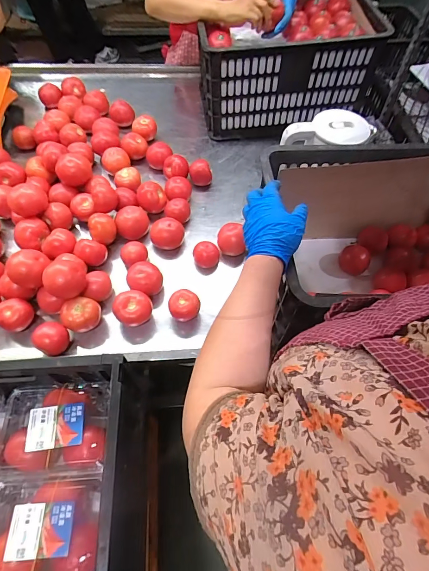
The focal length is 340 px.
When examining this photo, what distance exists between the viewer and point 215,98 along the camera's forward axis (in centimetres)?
91.3

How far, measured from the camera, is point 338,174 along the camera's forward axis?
623 mm

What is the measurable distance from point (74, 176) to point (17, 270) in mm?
290

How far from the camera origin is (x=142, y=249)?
31.02 inches

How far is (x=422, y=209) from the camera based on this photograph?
728 mm

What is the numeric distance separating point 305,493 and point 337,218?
658mm

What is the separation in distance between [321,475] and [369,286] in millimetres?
639

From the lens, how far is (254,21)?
0.845 meters

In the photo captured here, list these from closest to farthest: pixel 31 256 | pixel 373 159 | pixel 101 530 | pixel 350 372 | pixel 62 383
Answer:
pixel 350 372 < pixel 101 530 < pixel 62 383 < pixel 373 159 < pixel 31 256

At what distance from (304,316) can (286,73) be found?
0.704 meters

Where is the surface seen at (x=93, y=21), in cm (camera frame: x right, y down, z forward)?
(-77.2, -169.4, 217.0)

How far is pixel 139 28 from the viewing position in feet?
7.023

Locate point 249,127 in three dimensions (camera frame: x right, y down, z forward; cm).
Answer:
(10.4, -46.9, 100.9)

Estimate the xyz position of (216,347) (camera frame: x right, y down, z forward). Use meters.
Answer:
(0.002, 0.071, 0.385)

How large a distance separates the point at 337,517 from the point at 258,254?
1.129 feet

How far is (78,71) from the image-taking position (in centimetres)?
113.3

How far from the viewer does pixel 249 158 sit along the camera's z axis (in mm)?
996

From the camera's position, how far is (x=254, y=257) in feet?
1.506

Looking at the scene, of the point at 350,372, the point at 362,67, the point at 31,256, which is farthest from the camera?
the point at 362,67

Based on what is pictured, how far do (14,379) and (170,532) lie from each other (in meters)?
1.012

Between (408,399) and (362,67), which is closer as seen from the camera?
(408,399)

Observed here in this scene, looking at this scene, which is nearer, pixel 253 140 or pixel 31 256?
pixel 31 256

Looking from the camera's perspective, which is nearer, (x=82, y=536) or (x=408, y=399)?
(x=408, y=399)
